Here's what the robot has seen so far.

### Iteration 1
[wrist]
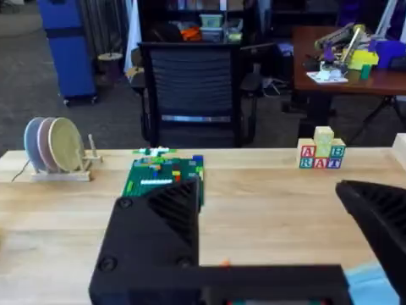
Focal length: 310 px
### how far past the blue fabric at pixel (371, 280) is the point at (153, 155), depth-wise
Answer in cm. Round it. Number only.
32

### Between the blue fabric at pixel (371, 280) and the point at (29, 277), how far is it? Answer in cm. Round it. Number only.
45


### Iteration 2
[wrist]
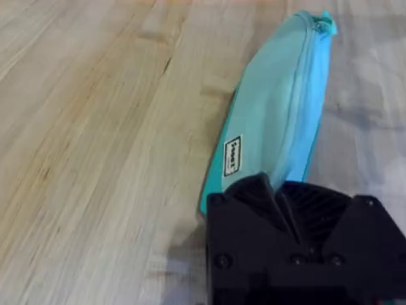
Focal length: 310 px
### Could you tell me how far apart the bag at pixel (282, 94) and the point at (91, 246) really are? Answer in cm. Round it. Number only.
18


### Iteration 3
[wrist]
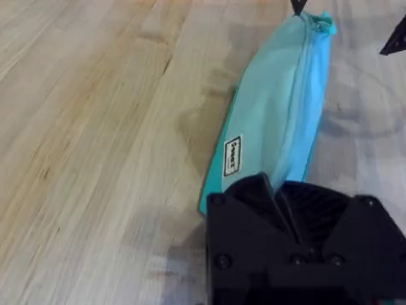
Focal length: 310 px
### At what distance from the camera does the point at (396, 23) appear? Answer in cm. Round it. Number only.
54

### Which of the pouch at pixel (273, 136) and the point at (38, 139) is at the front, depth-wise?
pouch at pixel (273, 136)

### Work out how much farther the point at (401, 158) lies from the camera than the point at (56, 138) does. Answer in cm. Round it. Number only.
8

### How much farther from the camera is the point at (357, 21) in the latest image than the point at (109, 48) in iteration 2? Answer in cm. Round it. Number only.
17

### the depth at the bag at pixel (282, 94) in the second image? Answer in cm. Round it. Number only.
23

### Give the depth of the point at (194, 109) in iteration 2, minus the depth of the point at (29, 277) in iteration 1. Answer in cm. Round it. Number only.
-13

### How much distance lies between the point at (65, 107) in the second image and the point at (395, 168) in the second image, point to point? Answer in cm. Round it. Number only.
35

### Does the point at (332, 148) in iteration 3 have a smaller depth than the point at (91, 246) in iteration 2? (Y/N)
N

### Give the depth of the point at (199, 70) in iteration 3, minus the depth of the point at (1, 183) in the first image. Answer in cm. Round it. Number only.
-29

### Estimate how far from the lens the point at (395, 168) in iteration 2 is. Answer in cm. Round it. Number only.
34

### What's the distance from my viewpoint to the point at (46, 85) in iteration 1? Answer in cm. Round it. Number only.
389

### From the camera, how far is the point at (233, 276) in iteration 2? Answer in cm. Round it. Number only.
10

